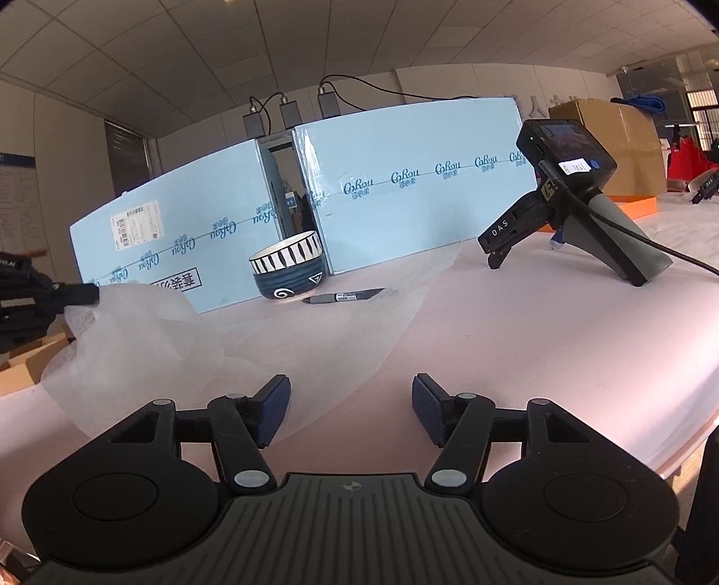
Query: I want to know how far point 357,398 is from the camera. [meters] Use a full sentence.
Result: From the viewpoint of this photo, point 357,398 is 0.18 metres away.
Query: Where along the depth axis is point 242,186, counting from the camera, in meters? Use a full sentence.
Result: From the viewpoint of this photo, point 242,186 is 0.55 metres away.
Query: I need to know which is nearer the camera, point 541,265 or point 119,55. Use a full sentence.
Result: Depth-wise, of point 541,265 and point 119,55, the nearer is point 541,265.
Query: Depth of point 130,110 from the viewer, in meters? Use a full sentence.
Result: Relative to the camera, point 130,110 sits at a depth of 2.67 metres.
Query: What distance separates point 119,55 from point 130,110, in meters? Use a full sentence.
Result: Taking depth into account, point 119,55 and point 130,110 are 1.17 metres apart.
Query: If I'm looking through this camera, how far away is point 201,99, in meters? Use a full sentence.
Result: Point 201,99 sits 3.21 metres from the camera.
Query: What's the camera depth reading for point 561,53, in meters? Use a full sentence.
Result: The estimated depth of point 561,53 from the camera is 3.18 metres.
